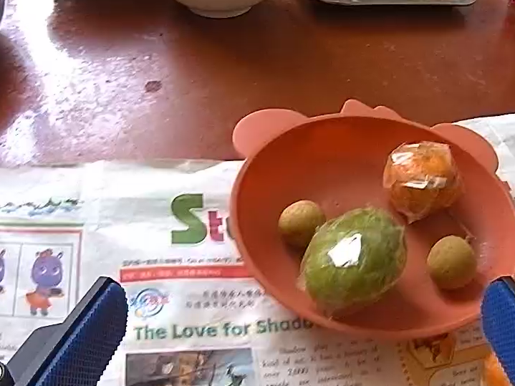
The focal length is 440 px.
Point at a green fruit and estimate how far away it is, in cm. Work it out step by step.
Position in the image: (356, 257)
Endpoints: (301, 286), (403, 235)
Apparent span = √((403 - 301)² + (286 - 235)²) = 114 px
Actual span ≈ 5.0 cm
Distance = focal length × actual span / apparent span = 440 × 5.0 / 114 = 19.3 cm
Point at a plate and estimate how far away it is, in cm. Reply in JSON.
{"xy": [284, 147], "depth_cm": 24.5}
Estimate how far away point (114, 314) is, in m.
0.102
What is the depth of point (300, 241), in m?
0.218
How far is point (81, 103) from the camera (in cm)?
27.9
